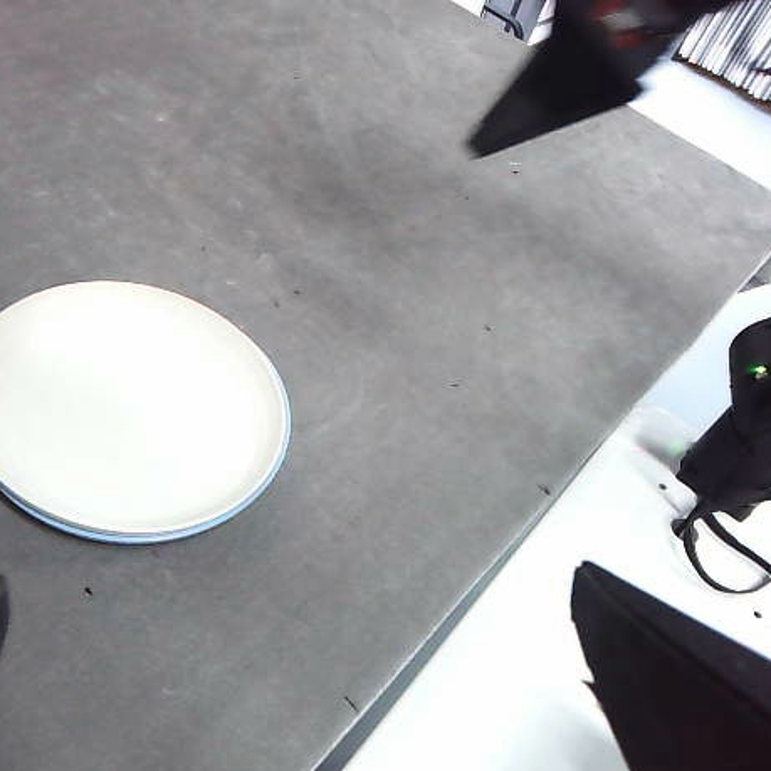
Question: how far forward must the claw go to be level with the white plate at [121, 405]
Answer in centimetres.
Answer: Measured along the approach axis, the fingertips are short of the white plate at [121, 405] by 37.1 centimetres.

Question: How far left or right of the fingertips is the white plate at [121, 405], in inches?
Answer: Lining my fingers up with the white plate at [121, 405] takes a sideways move of 4.5 inches to the left.

